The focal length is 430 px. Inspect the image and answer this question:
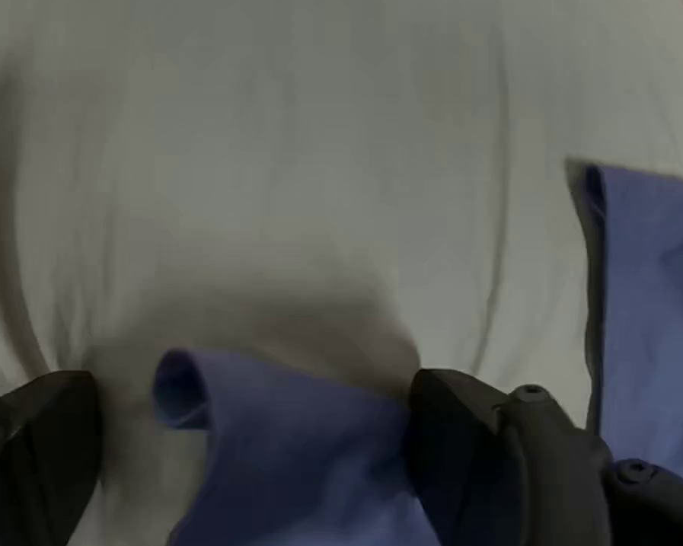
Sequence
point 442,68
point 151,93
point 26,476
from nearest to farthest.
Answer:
point 26,476 → point 151,93 → point 442,68

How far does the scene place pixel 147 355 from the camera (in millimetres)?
81

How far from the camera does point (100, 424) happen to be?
0.085 meters

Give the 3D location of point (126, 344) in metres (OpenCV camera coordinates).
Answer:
(-0.042, 0.016, 0.080)

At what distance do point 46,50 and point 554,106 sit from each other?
15.1 centimetres

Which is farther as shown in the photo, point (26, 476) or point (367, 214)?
point (367, 214)

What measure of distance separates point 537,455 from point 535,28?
0.444 ft

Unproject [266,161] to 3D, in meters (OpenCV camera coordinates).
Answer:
(-0.016, -0.025, 0.093)

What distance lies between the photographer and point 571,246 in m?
0.118

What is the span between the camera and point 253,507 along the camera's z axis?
0.084 metres

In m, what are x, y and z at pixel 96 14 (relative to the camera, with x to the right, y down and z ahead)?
(-0.061, -0.065, 0.084)

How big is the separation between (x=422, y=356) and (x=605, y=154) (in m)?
0.097

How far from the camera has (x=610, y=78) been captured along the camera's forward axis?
0.460ft

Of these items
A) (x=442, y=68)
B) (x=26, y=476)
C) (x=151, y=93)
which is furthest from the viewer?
(x=442, y=68)

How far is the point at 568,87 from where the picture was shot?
0.426 feet

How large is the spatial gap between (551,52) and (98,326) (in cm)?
16.1

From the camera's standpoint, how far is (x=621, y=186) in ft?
0.421

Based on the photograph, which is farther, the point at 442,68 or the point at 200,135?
the point at 442,68

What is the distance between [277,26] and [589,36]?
13.1cm

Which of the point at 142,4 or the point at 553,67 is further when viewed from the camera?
the point at 553,67

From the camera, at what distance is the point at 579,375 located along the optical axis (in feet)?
0.370

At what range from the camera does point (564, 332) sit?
0.370ft
